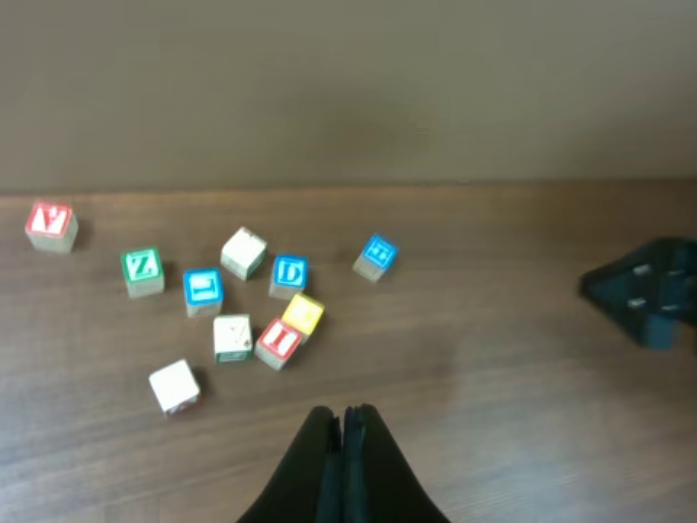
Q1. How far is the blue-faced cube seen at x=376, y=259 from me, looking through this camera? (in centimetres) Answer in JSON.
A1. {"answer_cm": 47.5}

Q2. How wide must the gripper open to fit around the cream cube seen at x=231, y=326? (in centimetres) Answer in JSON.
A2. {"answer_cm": 3.0}

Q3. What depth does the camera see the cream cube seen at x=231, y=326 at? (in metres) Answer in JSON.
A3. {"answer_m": 0.405}

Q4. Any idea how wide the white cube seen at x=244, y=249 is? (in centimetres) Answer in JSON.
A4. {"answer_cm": 3.5}

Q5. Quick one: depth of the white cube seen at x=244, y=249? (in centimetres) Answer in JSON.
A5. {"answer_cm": 44.3}

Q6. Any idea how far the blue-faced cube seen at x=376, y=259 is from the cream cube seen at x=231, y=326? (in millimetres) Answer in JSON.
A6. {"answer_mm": 157}

